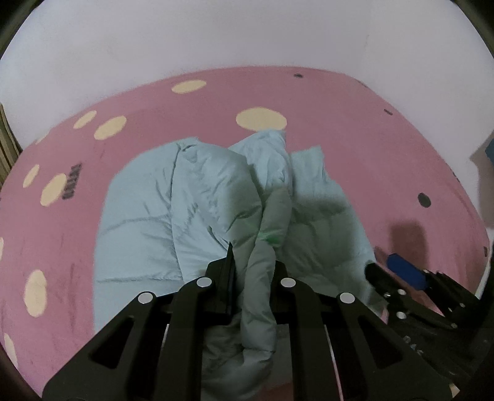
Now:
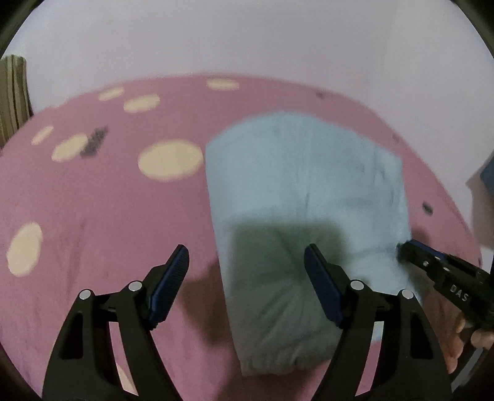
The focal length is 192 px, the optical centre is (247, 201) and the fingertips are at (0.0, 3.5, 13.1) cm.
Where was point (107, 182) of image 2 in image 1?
[85, 224]
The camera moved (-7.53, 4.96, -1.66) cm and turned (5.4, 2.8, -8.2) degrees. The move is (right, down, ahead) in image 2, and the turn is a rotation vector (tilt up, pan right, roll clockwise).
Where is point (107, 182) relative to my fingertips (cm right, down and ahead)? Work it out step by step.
Match in image 1: (85, 224)
Lens distortion: too large to triangulate
Depth ~ 23.7 cm
Right of the camera ~ -21.8 cm
Down from the camera ~ -3.0 cm
From the fingertips = (right, down, depth) - fingertips = (-21.8, -3.0, 23.7) - (0.0, 3.5, 13.1) = (-21.8, -6.5, 10.6) cm
If I closed now, would that point be between the fingertips? no
